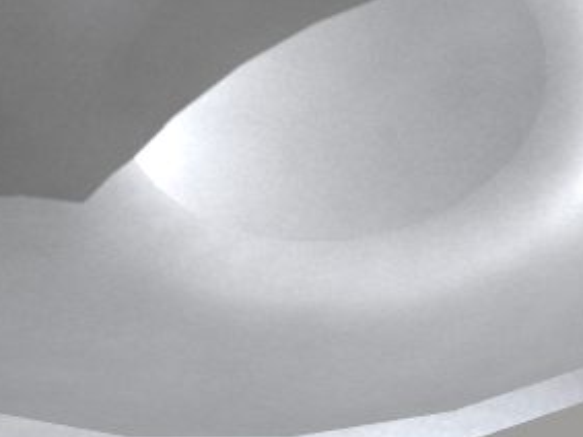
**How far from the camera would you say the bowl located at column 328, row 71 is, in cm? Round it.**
About 16 cm.

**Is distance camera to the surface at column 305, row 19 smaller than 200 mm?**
Yes.

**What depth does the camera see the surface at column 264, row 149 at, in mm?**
About 152 mm.

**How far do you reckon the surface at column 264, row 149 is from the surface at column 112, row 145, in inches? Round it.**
About 1 in.

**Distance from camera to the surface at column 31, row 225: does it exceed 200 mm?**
No.

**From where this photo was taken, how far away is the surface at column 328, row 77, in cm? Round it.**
About 16 cm.

